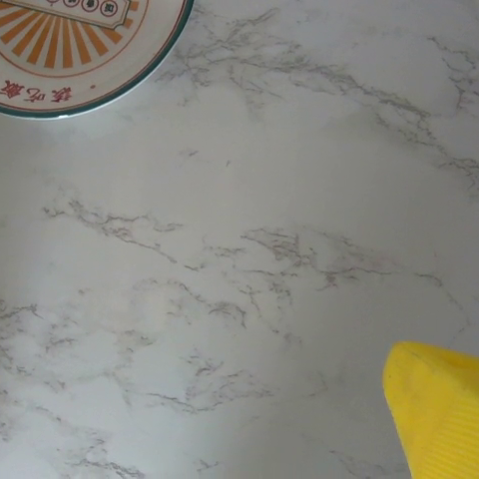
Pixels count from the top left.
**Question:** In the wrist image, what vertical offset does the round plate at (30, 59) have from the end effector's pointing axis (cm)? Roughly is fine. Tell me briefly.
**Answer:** Go 5 cm up.

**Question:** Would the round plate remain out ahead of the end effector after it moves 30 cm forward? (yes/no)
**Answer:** No

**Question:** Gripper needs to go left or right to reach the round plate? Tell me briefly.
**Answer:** Left, judging by the image.

